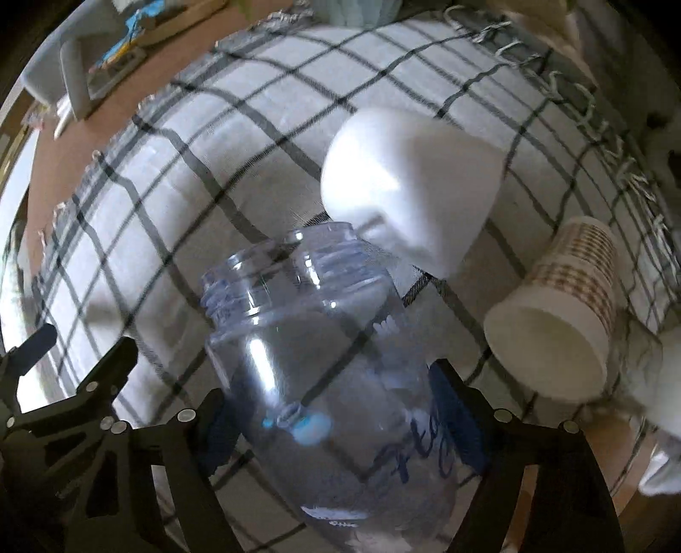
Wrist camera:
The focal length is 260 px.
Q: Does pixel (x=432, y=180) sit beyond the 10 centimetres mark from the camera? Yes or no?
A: no
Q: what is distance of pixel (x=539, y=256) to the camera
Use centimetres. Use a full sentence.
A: Relative to the camera, pixel (x=539, y=256) sits at a depth of 14.0 centimetres.
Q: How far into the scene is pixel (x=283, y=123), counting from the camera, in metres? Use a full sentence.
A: In this image, the depth of pixel (x=283, y=123) is roughly 0.148 metres.
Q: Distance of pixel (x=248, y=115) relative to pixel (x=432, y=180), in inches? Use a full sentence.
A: A straight line from pixel (x=432, y=180) to pixel (x=248, y=115) would be 5.9 inches long.
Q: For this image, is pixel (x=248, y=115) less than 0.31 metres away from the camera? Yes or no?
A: yes
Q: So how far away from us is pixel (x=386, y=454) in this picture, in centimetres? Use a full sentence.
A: Looking through the camera, pixel (x=386, y=454) is about 7.9 centimetres away.
